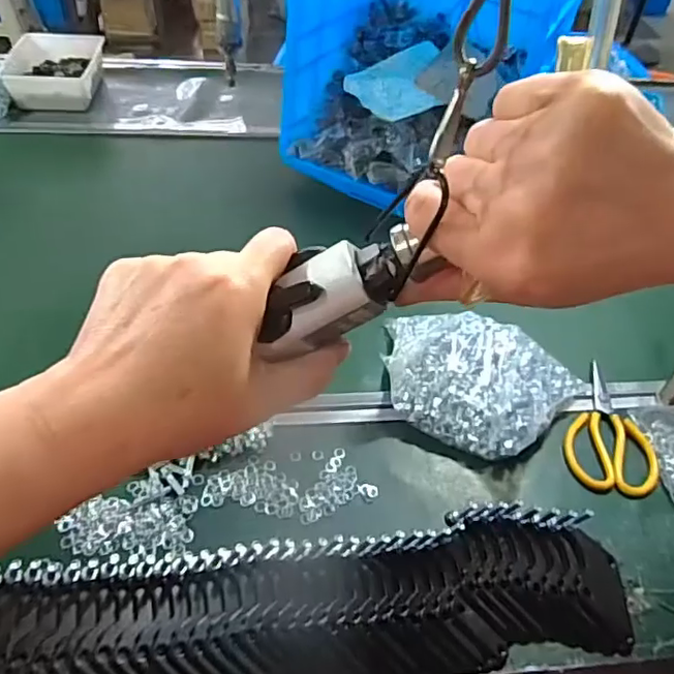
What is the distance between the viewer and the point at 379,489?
654 millimetres

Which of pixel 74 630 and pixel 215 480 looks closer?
pixel 74 630

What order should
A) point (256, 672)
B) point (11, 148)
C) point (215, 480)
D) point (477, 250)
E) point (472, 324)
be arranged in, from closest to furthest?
1. point (477, 250)
2. point (256, 672)
3. point (215, 480)
4. point (472, 324)
5. point (11, 148)

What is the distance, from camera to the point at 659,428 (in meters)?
0.710

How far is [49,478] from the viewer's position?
211 mm

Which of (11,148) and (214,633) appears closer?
(214,633)

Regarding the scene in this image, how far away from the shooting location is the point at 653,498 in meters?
0.660

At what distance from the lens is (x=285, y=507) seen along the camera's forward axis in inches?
24.99

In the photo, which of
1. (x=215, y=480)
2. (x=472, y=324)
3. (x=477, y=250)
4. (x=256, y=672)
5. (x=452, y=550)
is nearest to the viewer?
(x=477, y=250)

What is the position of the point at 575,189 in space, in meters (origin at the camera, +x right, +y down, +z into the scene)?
(0.078, -0.049, 0.186)

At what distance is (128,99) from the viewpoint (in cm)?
115.8

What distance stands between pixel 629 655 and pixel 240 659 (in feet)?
1.184

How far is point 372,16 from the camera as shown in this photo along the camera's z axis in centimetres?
98.4

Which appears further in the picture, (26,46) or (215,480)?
(26,46)

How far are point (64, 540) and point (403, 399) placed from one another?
37.5 cm

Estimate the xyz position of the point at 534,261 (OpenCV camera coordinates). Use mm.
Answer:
(66, -26, 192)

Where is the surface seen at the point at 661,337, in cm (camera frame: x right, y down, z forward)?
(43.9, -0.2, 77.5)

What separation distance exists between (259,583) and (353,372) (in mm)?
303

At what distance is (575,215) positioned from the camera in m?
0.189

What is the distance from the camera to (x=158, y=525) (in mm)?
613

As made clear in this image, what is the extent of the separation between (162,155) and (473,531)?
951mm

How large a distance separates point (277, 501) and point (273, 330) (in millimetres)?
432

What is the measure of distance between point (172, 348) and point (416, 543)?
434 millimetres
